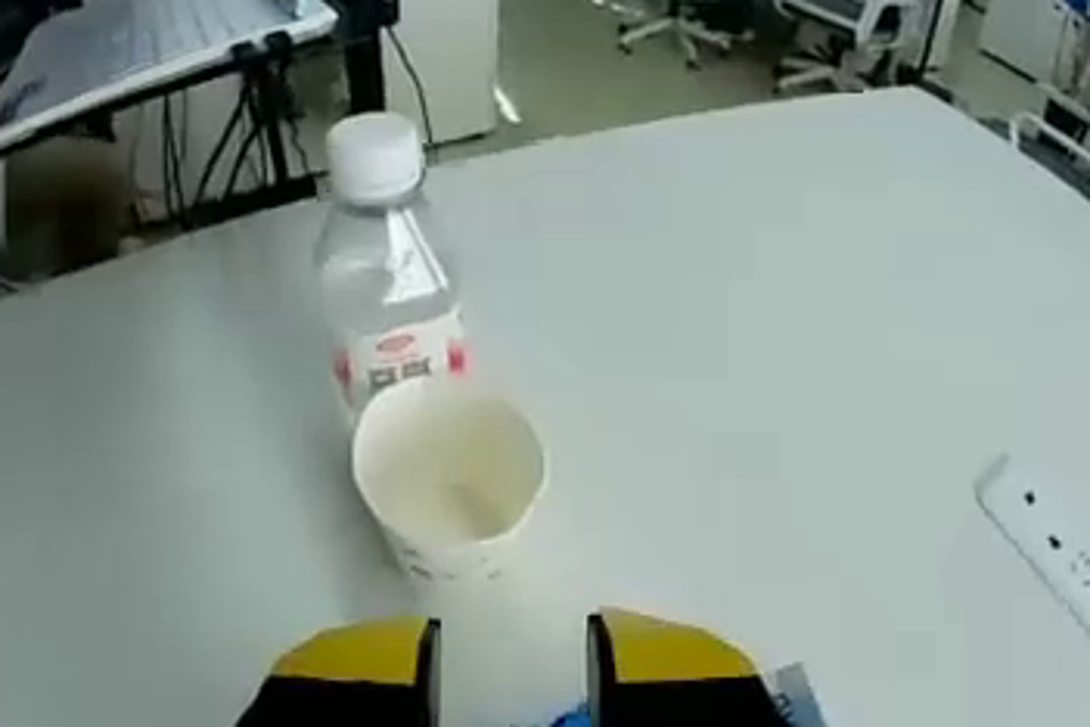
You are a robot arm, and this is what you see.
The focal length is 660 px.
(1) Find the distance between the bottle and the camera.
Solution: 227 mm
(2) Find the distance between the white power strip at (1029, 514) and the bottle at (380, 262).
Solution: 386 mm
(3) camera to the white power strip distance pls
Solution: 282 mm
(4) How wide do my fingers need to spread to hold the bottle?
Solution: 47 mm
